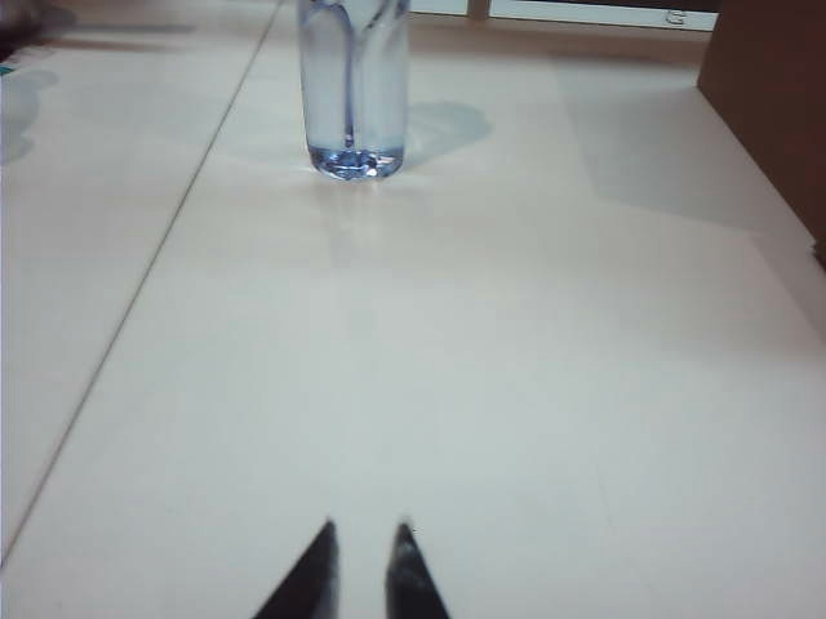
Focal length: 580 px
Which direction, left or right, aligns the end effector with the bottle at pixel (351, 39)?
Left
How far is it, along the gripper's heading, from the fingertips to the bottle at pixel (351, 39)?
277 mm
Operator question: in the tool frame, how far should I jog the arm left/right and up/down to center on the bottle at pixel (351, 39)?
Left: 32 mm, up: 54 mm
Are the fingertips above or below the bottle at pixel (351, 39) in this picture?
Below
